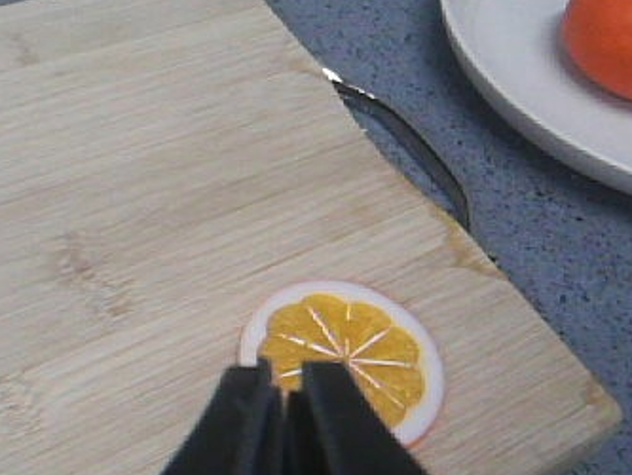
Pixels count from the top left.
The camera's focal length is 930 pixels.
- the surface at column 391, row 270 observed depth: 291 millimetres
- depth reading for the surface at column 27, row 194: 289 millimetres
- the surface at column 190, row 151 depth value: 310 millimetres
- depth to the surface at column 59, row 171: 296 millimetres
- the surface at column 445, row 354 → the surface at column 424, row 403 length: 20 millimetres
